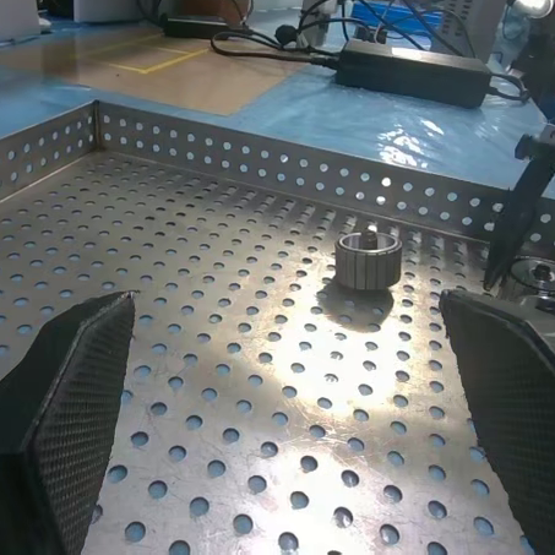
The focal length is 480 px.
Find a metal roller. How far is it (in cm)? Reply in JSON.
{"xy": [366, 255], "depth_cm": 24.9}
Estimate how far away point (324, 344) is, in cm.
22.4
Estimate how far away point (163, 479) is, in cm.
16.0
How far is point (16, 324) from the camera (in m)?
0.215
